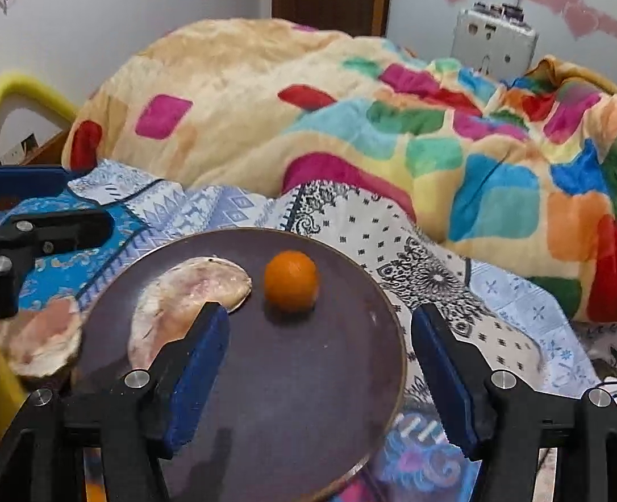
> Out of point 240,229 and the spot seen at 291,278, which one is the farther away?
Point 240,229.
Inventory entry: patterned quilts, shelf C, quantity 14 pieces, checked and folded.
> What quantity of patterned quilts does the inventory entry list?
14 pieces
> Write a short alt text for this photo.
Robot gripper over a plate on patterned bedding
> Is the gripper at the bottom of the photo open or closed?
The gripper is open, with a wide gap between its two fingers.
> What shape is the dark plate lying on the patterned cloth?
The dark plate is round.
